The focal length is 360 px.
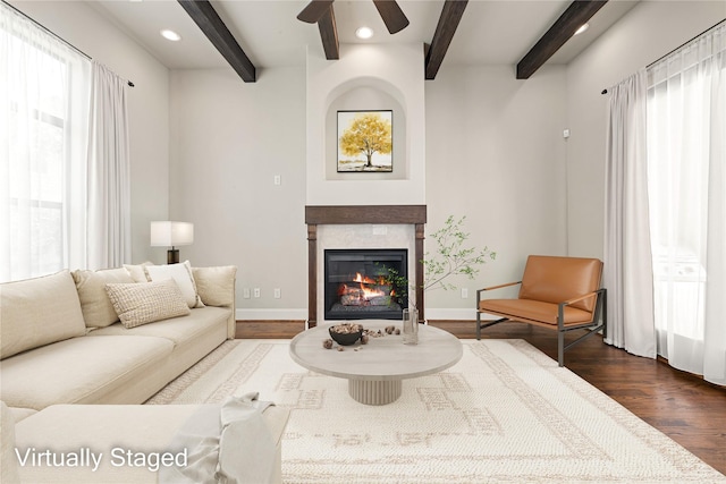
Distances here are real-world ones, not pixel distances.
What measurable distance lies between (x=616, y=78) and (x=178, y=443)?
14.1 ft

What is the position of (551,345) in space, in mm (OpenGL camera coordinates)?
(1740, -951, -3312)

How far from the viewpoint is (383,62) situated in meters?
3.77

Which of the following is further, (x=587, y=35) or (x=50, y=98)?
(x=587, y=35)

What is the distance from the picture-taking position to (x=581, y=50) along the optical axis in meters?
3.89

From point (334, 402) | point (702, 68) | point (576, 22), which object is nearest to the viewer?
point (334, 402)

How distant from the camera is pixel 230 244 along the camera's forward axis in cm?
429

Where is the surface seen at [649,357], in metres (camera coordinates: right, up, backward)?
(2.34, -0.95, -2.94)

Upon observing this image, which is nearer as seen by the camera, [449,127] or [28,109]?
[28,109]

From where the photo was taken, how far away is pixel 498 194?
4.25 m

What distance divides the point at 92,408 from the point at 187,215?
134 inches

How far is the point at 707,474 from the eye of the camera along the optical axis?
1.51 metres

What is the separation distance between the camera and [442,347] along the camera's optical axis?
2.19m

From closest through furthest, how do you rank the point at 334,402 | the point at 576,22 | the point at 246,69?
1. the point at 334,402
2. the point at 576,22
3. the point at 246,69

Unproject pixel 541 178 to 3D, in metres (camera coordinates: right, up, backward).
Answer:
(2.10, 0.75, -4.23)

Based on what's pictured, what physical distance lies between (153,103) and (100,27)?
0.86 metres

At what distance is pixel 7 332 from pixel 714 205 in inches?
164

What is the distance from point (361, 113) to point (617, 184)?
103 inches

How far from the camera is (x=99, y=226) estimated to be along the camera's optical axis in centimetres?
310

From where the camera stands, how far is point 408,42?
375 centimetres

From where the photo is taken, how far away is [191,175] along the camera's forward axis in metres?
4.30

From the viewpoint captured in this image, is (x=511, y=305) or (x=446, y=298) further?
(x=446, y=298)

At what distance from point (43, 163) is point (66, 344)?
1.49 metres
